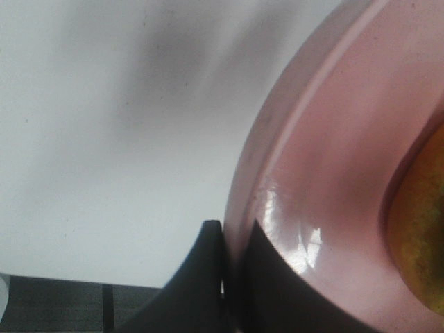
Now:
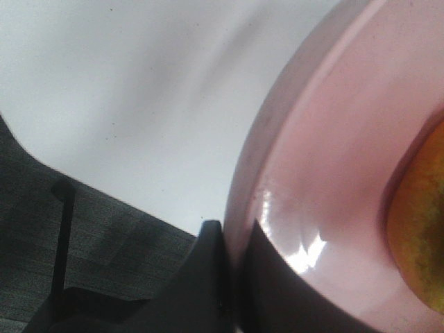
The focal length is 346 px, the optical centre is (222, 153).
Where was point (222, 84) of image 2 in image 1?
[158, 160]
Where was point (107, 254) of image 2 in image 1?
hidden
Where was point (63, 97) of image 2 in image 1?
out of view
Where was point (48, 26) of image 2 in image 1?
out of view
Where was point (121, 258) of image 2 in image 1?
hidden
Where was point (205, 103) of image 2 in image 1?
[145, 182]
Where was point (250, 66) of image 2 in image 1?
[185, 134]
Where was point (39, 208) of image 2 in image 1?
hidden
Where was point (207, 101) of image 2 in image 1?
[146, 180]
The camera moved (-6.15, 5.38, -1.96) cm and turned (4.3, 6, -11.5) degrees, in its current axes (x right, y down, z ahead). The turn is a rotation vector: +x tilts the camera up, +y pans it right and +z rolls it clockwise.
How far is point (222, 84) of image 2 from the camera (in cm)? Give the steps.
Same point in image 1: (158, 160)
Lens distortion: small
Corrected for the turn = (158, 160) rotated by (-4.3, -6, 11.5) degrees = (117, 169)
Shift in x = 117 - 222 = -105 px
Pixels from centre = 117 - 222 = -105 px
Depth = (focal length * move right - pixels from centre * move ahead) / shift = (346 * (-6.15) - (-105) * (-1.96)) / (-105) = (-2127.9 - 205.8) / (-105) = -2333.7 / (-105) = 22.2 cm
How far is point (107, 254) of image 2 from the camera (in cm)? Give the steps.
Same point in image 1: hidden, so can't triangulate
Depth ≈ 100.4 cm
